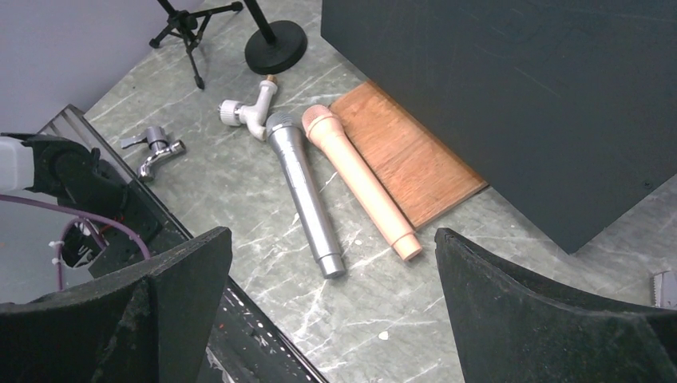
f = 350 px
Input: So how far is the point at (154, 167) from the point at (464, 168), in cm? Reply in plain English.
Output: The point at (464, 168) lies at a distance from the point at (154, 167) of about 46.4 cm.
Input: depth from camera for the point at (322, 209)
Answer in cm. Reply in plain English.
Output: Along the camera's viewing axis, the point at (322, 209) is 41.8 cm out.
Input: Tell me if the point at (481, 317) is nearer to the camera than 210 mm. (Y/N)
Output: Y
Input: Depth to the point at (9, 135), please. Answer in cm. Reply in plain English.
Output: The distance between the lens and the point at (9, 135) is 39.5 cm.
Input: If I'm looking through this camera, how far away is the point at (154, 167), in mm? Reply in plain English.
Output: The point at (154, 167) lies at roughly 546 mm from the camera.
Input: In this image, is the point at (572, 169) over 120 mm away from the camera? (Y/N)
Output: Y
